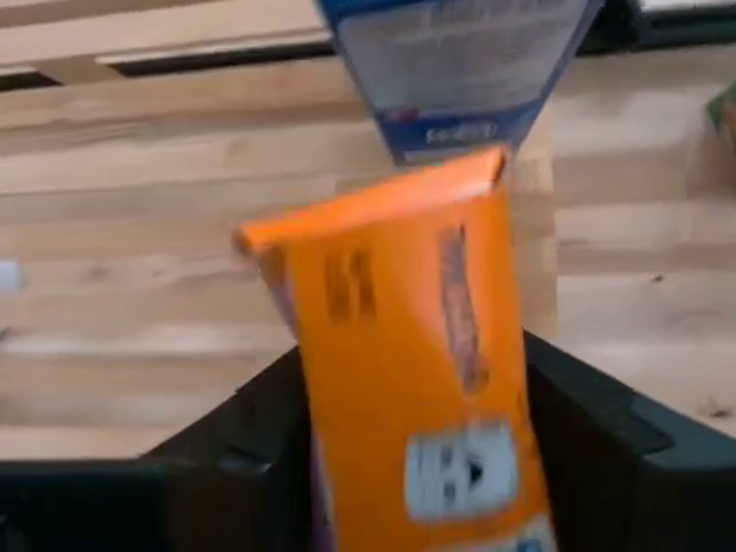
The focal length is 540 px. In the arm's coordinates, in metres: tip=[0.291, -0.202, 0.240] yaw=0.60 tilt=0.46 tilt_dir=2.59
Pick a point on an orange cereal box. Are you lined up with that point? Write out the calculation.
Orange cereal box: at (417, 371)
Going straight down, the gripper lands at: (425, 344)
Error right in the picture ≈ 0.003 m
Error up in the picture ≈ 0.001 m
Picture right, in the arm's axes = (cos(yaw), sin(yaw)) = (cos(0.60), sin(0.60)) = (0.825, 0.565)
Picture up, in the arm's axes = (-sin(yaw), cos(yaw)) = (-0.565, 0.825)
Move = error right · picture right + error up · picture up = 0.003 · (0.825, 0.565) + 0.001 · (-0.565, 0.825) = (0.002, 0.003) m
Target = tip + move = (0.291, -0.202) + (0.002, 0.003) = (0.293, -0.199) m
Length of the move = √(0.002² + 0.003²) = 0.004 m
Lined up (within 0.02 m)? 0.004 < 0.02, so yes
